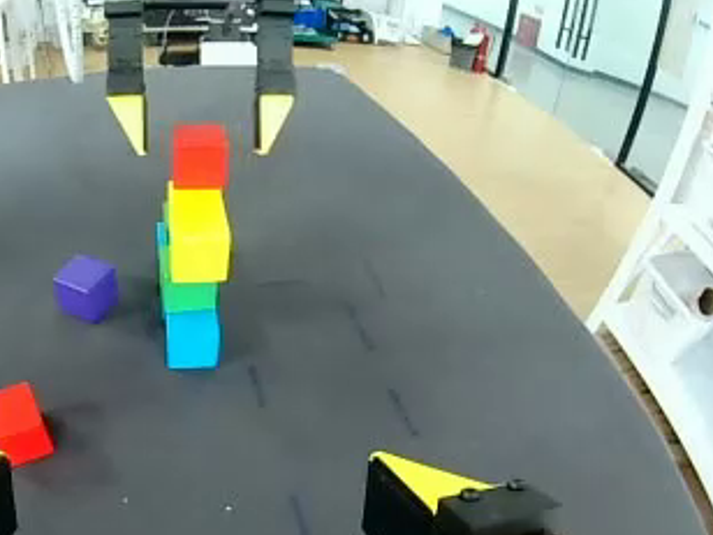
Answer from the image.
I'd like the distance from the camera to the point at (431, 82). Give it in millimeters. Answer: Somewhere near 3729 millimeters.
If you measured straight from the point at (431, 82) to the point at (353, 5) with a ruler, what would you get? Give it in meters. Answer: About 1.433 meters.
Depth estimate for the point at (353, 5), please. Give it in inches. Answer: Maybe 174.1 inches.
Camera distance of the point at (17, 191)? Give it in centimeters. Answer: That's 37.9 centimeters.
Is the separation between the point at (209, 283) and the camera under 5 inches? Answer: no
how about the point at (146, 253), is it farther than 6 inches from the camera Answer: yes
